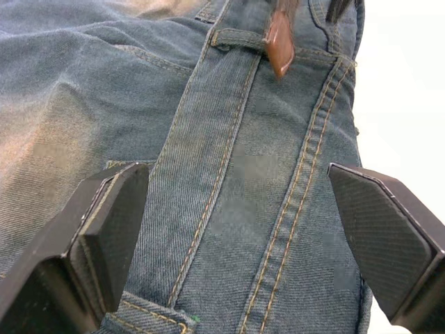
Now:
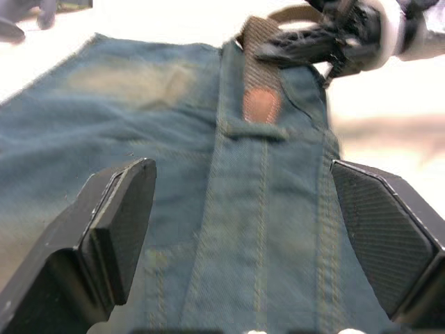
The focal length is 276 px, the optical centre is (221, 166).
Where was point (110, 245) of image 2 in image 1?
on the gripper
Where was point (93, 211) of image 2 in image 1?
on the gripper
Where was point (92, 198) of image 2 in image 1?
on the gripper
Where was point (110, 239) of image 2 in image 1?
on the gripper
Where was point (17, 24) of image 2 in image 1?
out of view
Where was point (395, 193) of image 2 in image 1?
on the gripper
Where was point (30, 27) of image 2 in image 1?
out of view
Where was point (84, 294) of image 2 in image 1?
on the gripper
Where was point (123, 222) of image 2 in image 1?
on the gripper
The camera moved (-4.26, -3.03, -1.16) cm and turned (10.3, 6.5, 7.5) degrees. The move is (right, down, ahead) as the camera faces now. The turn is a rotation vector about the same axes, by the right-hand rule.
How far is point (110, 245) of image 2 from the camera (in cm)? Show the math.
In image 1: it moves with the camera, so can't triangulate
Depth by eye ≈ 6.3 cm
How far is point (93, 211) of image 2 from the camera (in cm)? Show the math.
In image 1: it moves with the camera, so can't triangulate
Depth by eye ≈ 6.4 cm
